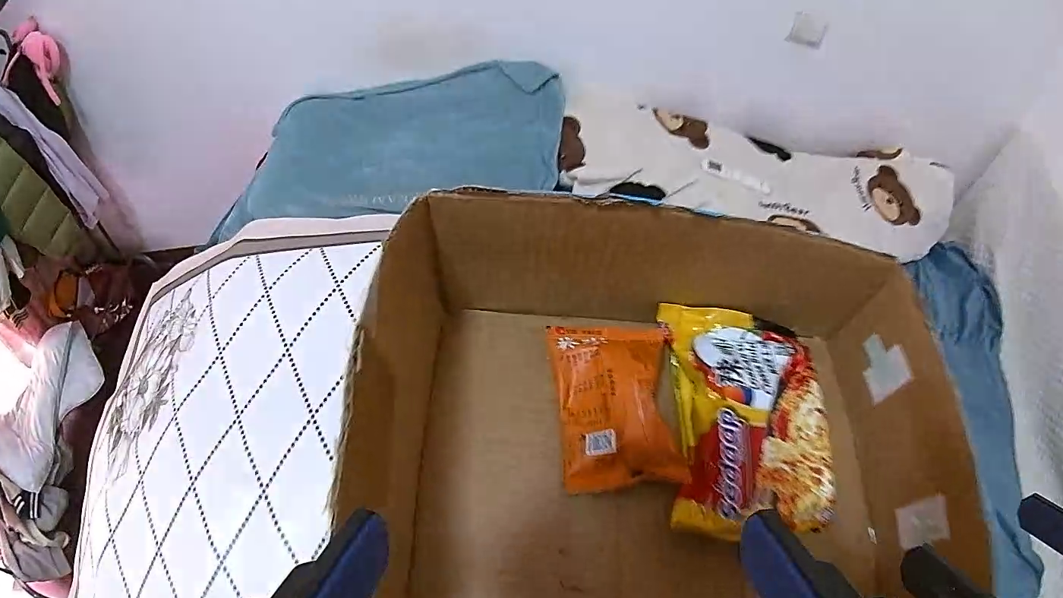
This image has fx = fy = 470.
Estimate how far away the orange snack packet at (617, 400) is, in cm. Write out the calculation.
Actual span: about 10.6 cm
Opposite edges: (608, 326), (628, 487)
Apparent span = sqrt((628 - 608)^2 + (487 - 326)^2) = 162 px
Depth = focal length * actual span / apparent span = 470 * 10.6 / 162 = 30.8 cm
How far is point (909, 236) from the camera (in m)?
0.863
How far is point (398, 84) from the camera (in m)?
0.930
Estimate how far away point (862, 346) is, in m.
0.312
